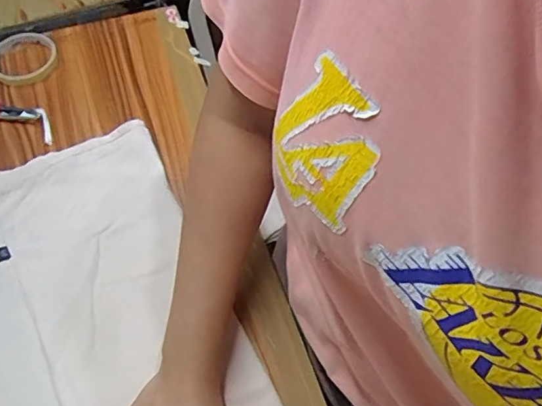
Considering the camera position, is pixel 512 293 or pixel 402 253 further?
pixel 402 253

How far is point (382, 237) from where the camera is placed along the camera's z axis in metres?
0.221

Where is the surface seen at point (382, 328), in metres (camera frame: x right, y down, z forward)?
(0.060, 0.068, 0.286)

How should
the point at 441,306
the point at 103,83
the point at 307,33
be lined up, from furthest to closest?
the point at 103,83 → the point at 307,33 → the point at 441,306

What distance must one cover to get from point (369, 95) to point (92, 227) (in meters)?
0.388

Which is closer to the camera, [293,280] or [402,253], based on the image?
[402,253]

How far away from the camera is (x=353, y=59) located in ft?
0.710

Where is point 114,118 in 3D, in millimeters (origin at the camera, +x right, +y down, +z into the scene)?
(-192, -105, 620)

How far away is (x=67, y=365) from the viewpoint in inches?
17.29

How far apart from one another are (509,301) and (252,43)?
214 mm

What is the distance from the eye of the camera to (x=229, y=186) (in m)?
0.404

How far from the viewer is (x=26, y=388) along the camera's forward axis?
433 millimetres

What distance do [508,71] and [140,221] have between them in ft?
1.375

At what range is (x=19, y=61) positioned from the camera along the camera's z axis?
0.651 metres

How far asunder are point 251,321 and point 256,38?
10.52 inches

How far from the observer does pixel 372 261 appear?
9.05 inches

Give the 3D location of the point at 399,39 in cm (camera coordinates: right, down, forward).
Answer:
(4.8, -6.2, 20.2)

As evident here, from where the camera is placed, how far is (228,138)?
1.299 feet

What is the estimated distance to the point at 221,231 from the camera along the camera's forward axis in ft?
1.343

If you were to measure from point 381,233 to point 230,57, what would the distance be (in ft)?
0.598

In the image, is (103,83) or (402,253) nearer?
(402,253)

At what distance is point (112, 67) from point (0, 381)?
405 millimetres

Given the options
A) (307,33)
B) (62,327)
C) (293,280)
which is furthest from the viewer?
(62,327)
